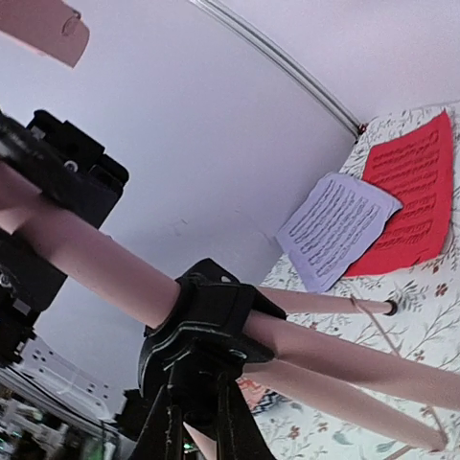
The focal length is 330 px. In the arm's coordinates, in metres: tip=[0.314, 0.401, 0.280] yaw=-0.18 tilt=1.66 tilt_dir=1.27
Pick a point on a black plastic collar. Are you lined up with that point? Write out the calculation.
Black plastic collar: pixel (209, 321)
Spot straight below the gripper: (200, 395)
Error right in the image ≈ 0.021 m
Error up in the image ≈ 0.007 m
Image right, in the arm's axes = (cos(yaw), sin(yaw)) = (cos(-0.18), sin(-0.18)) = (0.984, -0.179)
Image up, in the arm's axes = (-sin(yaw), cos(yaw)) = (0.179, 0.984)
Move = error right × image right + error up × image up = 0.021 × (0.984, -0.179) + 0.007 × (0.179, 0.984) = (0.022, 0.003) m
Goal = tip + move = (0.314, 0.401) + (0.022, 0.003) = (0.336, 0.404) m
Length of the move = √(0.022² + 0.003²) = 0.022 m
Lined up (within 0.02 m)? 0.022 ≥ 0.02, so no
